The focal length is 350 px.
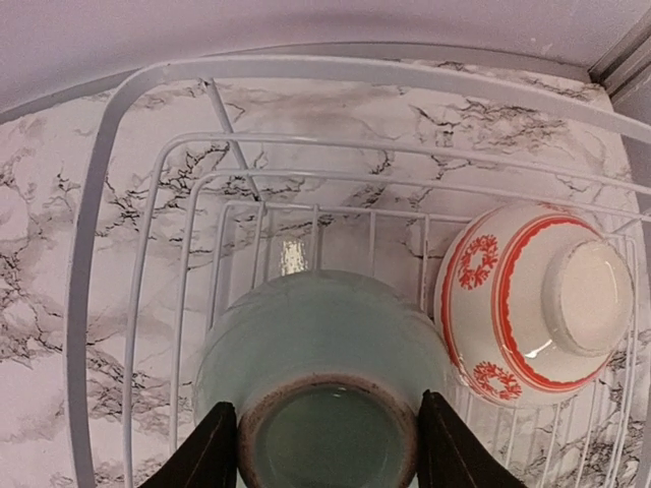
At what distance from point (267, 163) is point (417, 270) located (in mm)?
112

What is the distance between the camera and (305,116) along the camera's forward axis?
0.219 meters

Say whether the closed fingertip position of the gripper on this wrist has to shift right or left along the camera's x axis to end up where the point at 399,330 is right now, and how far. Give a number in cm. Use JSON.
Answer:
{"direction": "right", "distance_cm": 2.6}

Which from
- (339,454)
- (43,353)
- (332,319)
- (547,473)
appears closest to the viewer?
(339,454)

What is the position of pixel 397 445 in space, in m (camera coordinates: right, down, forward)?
(0.022, 0.055, 0.081)

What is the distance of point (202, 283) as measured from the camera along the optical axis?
20.2cm

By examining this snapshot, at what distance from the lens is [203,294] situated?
0.657 feet

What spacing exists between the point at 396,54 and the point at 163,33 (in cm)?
17.6

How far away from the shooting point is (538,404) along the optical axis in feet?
0.431

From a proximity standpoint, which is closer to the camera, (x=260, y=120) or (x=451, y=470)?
(x=451, y=470)

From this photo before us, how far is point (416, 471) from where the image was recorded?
3.17 inches

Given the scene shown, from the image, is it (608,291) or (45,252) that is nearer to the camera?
(608,291)

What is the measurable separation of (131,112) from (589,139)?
1.166 ft

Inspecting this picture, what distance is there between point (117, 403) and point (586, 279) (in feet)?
0.878

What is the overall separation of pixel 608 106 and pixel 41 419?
1.745 feet

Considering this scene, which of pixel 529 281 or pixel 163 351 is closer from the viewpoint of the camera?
pixel 529 281

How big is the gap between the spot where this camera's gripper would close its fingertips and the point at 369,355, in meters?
0.024

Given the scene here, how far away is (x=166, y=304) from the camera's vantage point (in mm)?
200

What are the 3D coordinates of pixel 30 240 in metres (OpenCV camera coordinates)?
(-0.226, -0.001, 0.212)

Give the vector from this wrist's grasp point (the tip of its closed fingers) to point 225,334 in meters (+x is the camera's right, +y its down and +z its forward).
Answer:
(-0.033, -0.019, 0.023)

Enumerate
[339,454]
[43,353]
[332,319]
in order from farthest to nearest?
[43,353] → [332,319] → [339,454]

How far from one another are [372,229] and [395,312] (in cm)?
9.3

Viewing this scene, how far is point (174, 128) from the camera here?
0.728 feet

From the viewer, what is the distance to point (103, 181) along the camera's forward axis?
0.322 ft

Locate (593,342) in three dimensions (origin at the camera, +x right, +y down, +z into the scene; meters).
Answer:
(0.114, 0.041, 0.109)

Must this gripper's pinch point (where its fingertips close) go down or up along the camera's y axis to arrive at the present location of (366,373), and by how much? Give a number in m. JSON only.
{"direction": "up", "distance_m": 0.017}

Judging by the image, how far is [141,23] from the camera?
0.202 m
